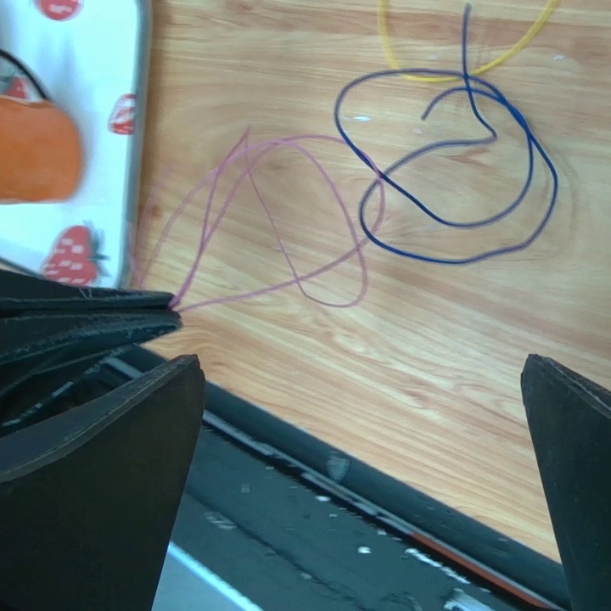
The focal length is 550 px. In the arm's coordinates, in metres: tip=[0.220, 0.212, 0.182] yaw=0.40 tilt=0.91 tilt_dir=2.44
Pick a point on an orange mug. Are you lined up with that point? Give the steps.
Orange mug: at (0, 142)
Going straight down, the gripper lands at: (524, 307)
Error right in the image ≈ -0.370 m
Error up in the image ≈ 0.112 m
Image right, in the arm's axes = (cos(yaw), sin(yaw)) = (cos(0.40), sin(0.40)) = (0.921, 0.389)
Image up, in the arm's axes = (-sin(yaw), cos(yaw)) = (-0.389, 0.921)
Move = error right × image right + error up × image up = -0.370 × (0.921, 0.389) + 0.112 × (-0.389, 0.921) = (-0.384, -0.041) m
Goal = tip + move = (0.220, 0.212) + (-0.384, -0.041) = (-0.164, 0.171) m
Distance to move = √((-0.384)² + (-0.041)²) = 0.386 m
Lined up (within 0.02 m)? 0.386 ≥ 0.02, so no
